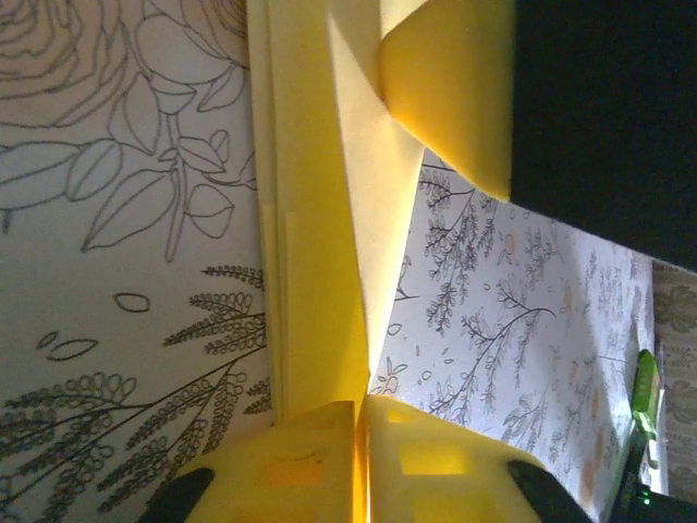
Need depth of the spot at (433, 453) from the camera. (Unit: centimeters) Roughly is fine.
Looks like 7 centimeters.

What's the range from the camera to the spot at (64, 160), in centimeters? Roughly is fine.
Approximately 6 centimeters.

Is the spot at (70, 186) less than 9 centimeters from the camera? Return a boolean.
true

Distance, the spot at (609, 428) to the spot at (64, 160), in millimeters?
Approximately 402 millimeters.

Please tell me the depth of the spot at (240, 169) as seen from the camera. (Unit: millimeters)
Depth: 81 millimeters.

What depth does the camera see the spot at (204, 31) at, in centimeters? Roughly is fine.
Approximately 8 centimeters.

